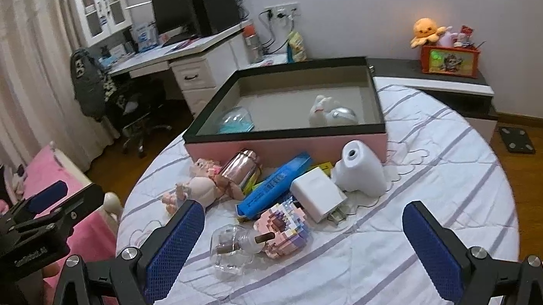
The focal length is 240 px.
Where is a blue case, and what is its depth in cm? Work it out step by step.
Pixel: (277, 183)
Endpoints: (242, 216), (309, 156)
Apparent size = √((309 - 242)² + (216 - 156)²) = 90 px
Physical size ≈ 10.5 cm
Distance = focal length · physical size / apparent size = 240 · 10.5 / 90 = 28.0 cm
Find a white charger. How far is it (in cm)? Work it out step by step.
Pixel: (318, 194)
Endpoints: (302, 175), (332, 211)
Apparent size = √((332 - 302)² + (211 - 175)²) = 47 px
Physical size ≈ 5.0 cm
Distance = focal length · physical size / apparent size = 240 · 5.0 / 47 = 25.5 cm
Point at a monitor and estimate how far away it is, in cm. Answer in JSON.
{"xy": [170, 4], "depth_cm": 139.8}
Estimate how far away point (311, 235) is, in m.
0.229
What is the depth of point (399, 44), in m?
1.283
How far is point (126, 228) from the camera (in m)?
0.256
